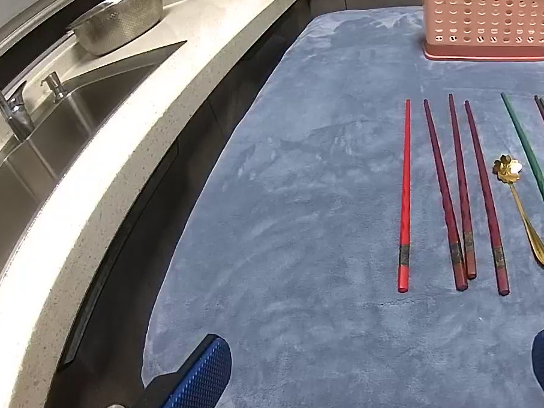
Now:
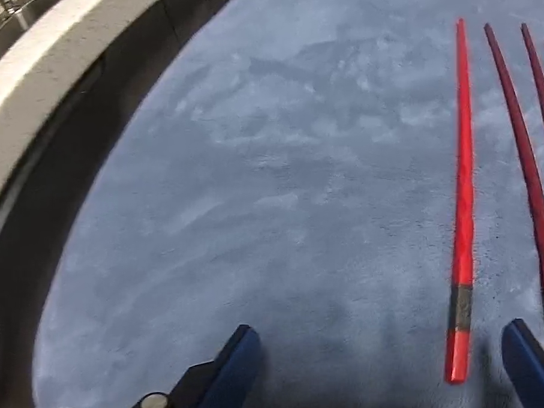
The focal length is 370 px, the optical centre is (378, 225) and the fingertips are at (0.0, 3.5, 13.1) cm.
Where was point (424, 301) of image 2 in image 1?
[385, 255]
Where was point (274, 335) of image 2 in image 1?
[310, 278]
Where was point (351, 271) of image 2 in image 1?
[347, 245]
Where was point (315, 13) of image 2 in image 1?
[315, 107]
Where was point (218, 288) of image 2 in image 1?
[278, 262]
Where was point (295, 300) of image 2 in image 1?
[320, 261]
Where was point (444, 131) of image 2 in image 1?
[395, 172]
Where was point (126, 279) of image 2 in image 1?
[220, 267]
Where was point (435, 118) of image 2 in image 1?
[389, 166]
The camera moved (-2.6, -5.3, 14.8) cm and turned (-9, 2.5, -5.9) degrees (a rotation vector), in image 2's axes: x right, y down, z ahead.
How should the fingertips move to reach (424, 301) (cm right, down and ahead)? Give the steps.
In image 1: (385, 255)
Lens distortion: small
Without the rotation = (385, 255) rotated by (9, -2.5, 5.9) degrees = (369, 197)
Disparity in y = 197 - 301 = -104 px
Pixels from centre = 197 - 225 = -28 px
Depth = (focal length × move down - pixels from centre × move ahead) / disparity = (370 × (-5.3) - (-28) × 14.8) / (-104) = (-1961 - (-414.4)) / (-104) = -1546.6 / (-104) = 14.9 cm
Right of the camera = (x - centre x) × depth / focal length = (424 - 378) × 14.9 / 370 = 1.9 cm
Down from the camera = (y - centre y) × depth / focal length = (301 - 225) × 14.9 / 370 = 3.1 cm
Offset = (right, down, depth) - fingertips = (1.9, 3.1, 14.9) - (0.0, 3.5, 13.1) = (1.9, -0.4, 1.8) cm
Is that point where the fingertips would close? no
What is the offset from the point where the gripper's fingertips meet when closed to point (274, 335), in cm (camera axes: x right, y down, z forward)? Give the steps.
In image 1: (310, 278)
Lens distortion: small
Without the rotation = (310, 278) rotated by (9, -2.5, 5.9) degrees = (292, 212)
Disparity in y = 212 - 335 = -123 px
Pixels from centre = 212 - 225 = -13 px
Depth = (focal length × move down - pixels from centre × move ahead) / disparity = (370 × (-5.3) - (-13) × 14.8) / (-123) = (-1961 - (-192.4)) / (-123) = -1768.6 / (-123) = 14.4 cm
Right of the camera ≈ -4.3 cm
Down from the camera ≈ 4.6 cm
Offset = (right, down, depth) - fingertips = (-4.3, 4.6, 14.4) - (0.0, 3.5, 13.1) = (-4.3, 1.1, 1.3) cm
Is that point where the fingertips would close? maybe
